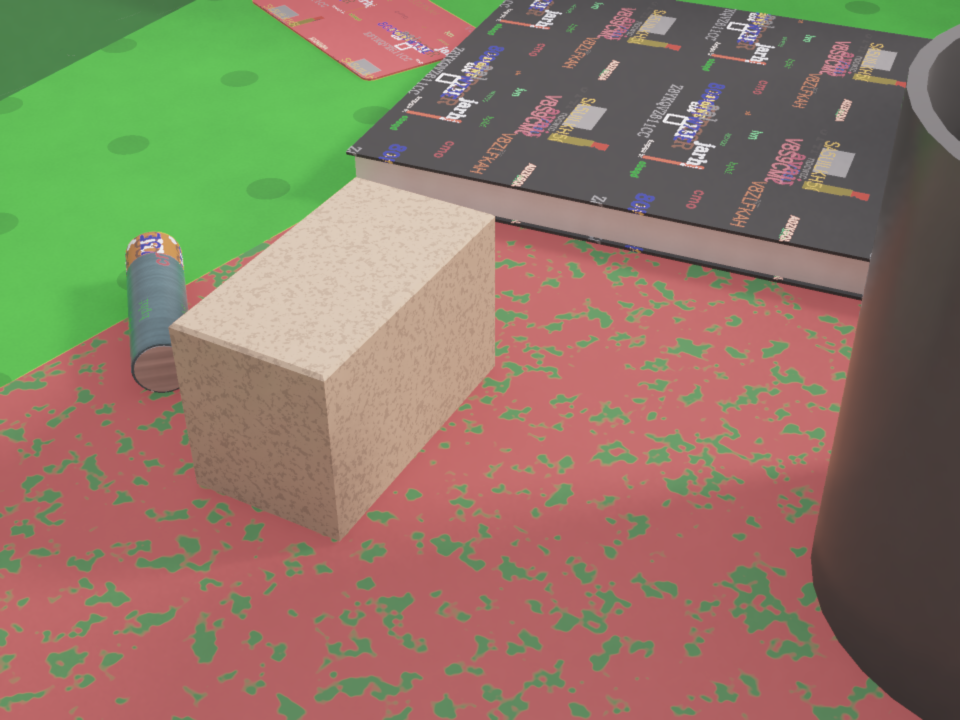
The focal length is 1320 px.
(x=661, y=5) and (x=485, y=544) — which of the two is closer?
(x=485, y=544)

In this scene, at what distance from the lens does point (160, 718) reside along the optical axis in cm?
23.4

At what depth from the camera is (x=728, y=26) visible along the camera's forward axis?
442 mm

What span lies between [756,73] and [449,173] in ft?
0.37

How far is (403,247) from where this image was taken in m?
0.28

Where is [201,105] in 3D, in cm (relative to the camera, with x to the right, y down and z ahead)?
(-9.0, -8.2, 42.7)

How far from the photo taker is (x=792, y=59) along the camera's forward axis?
0.42 m

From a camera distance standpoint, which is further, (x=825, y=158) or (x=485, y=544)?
(x=825, y=158)

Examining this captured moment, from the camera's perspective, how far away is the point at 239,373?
0.25 m

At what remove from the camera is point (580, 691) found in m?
0.24

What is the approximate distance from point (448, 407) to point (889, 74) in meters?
0.20

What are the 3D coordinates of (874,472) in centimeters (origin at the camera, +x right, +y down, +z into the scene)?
(6.6, 1.9, 22.3)

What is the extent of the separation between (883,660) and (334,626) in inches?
3.95

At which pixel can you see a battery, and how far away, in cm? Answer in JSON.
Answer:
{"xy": [154, 308], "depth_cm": 31.0}

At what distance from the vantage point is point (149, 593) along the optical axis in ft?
0.84

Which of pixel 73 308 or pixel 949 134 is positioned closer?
pixel 949 134

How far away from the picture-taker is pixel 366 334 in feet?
0.83

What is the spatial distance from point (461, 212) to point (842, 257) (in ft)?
0.34
